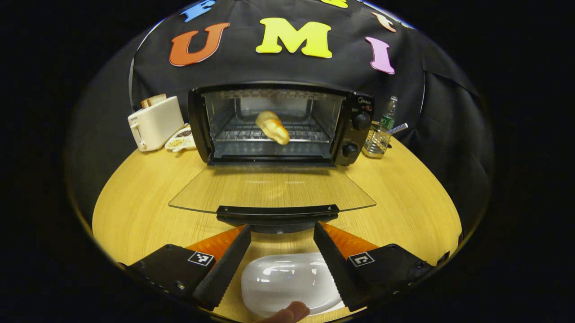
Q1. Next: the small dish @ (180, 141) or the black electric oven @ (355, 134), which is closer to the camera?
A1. Should be the black electric oven.

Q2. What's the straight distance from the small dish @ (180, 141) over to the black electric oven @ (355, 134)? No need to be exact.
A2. approx 50 cm

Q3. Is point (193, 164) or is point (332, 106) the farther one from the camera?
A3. Point (193, 164) is the farther one.

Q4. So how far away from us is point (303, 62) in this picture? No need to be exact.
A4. Its depth is about 46 cm.

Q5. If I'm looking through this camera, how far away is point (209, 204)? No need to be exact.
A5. Around 22 cm.

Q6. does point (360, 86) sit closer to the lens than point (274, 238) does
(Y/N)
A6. N

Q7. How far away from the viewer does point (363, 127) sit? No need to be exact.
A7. 23 cm, roughly.

